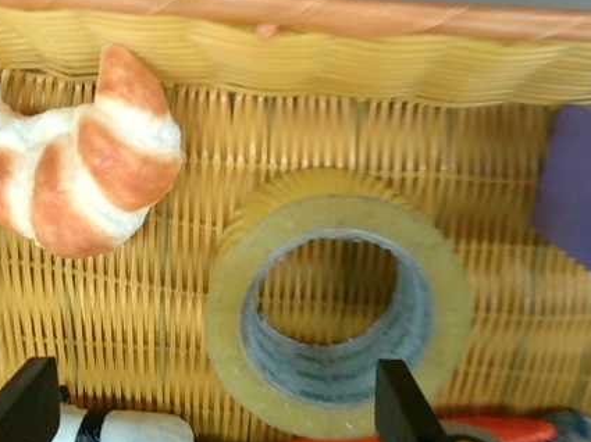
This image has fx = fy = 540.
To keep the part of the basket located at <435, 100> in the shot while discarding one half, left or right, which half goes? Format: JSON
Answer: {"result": "left"}
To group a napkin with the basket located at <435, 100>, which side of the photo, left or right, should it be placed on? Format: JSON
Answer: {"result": "right"}
